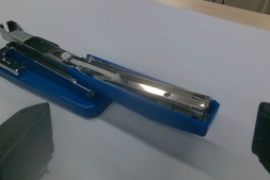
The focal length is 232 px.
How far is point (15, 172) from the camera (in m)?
0.064
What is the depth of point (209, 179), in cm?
14.8
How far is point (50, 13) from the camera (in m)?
0.331
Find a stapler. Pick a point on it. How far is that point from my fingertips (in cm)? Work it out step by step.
Where the fingertips would meet: at (150, 115), depth ~ 11.2 cm
Stapler: at (104, 82), depth ~ 16.9 cm
Ahead = object depth - fingertip depth = 16.9 - 11.2 = 5.7 cm
Right of the fingertips ~ -2.9 cm
Down from the fingertips ~ -2.0 cm
Straight-line distance = sqrt(ahead**2 + right**2 + down**2) = sqrt(5.7**2 + (-2.9)**2 + (-2.0)**2) = 6.7 cm
